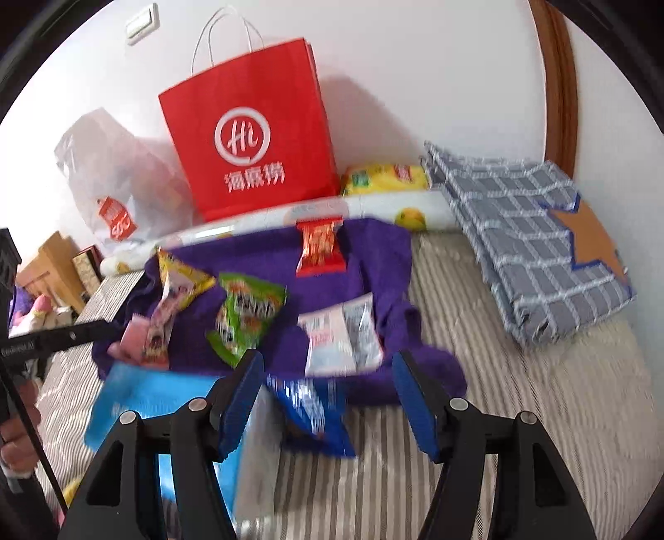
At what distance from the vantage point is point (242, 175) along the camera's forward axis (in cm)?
32.8

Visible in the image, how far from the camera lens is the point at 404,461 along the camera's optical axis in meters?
0.14

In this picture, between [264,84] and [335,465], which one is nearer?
[335,465]

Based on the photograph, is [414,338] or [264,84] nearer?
[414,338]

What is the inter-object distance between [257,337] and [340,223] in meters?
0.16

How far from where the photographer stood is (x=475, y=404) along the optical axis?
15.3 cm

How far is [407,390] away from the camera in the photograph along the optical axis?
0.09 m

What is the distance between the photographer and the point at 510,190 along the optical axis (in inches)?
10.89

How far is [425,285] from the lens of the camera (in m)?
0.25

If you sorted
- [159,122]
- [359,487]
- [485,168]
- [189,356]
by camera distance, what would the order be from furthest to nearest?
[159,122]
[485,168]
[189,356]
[359,487]

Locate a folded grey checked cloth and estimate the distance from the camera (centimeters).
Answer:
(531, 249), 21.3 centimeters

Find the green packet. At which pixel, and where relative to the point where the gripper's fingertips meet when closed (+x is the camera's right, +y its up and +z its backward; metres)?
(247, 312), offset (-0.068, 0.017, -0.075)

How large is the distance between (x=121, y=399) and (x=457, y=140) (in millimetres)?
582

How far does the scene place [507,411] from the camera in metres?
0.14

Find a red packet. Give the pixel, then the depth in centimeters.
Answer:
(320, 249), 28.2 centimeters

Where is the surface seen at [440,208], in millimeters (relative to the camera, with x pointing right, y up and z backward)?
(143, 102, -293)

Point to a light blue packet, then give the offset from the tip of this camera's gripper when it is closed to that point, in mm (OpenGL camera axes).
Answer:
[154,395], offset (-118, -35, -2)

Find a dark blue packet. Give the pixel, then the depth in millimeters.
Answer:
(311,411), 136 millimeters

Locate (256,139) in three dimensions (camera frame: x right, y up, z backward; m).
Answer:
(-0.096, 0.199, -0.289)

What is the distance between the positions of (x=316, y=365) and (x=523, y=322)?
174 mm

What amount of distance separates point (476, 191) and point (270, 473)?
12.78 inches

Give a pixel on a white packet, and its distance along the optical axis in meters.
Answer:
(340, 332), 0.193 meters

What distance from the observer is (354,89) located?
331 millimetres
